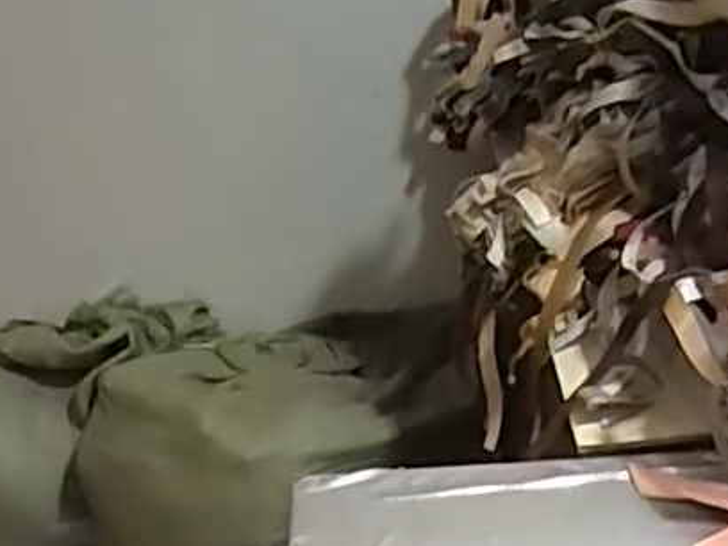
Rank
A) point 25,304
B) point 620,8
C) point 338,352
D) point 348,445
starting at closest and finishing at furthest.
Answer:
1. point 620,8
2. point 348,445
3. point 338,352
4. point 25,304

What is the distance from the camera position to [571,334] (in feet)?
3.91

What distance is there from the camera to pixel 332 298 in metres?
2.19

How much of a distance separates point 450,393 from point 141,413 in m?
0.50

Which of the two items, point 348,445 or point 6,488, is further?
point 6,488

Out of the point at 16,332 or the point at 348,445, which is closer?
the point at 348,445

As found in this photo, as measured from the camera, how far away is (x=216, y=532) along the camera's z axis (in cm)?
152.5

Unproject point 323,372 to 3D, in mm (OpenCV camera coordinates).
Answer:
(-70, 174, 1826)

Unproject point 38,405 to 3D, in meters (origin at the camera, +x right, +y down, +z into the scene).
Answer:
(-0.546, 0.223, 1.753)

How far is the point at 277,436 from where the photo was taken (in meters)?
1.54

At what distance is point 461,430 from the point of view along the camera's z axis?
1.57m

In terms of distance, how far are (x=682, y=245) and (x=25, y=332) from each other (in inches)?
47.19

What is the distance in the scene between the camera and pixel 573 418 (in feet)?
3.59

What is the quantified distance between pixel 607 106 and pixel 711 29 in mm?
140

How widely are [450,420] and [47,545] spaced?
667 millimetres

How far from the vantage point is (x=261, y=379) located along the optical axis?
1.65 metres

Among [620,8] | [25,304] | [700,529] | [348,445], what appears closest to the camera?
[700,529]

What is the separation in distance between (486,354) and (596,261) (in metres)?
0.22

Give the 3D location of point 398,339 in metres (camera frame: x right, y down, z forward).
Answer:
(0.064, 0.122, 1.898)

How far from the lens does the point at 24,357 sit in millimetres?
1794

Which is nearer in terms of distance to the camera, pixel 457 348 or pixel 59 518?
pixel 59 518

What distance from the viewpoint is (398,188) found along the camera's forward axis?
6.486 ft

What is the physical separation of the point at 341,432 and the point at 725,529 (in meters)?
0.73
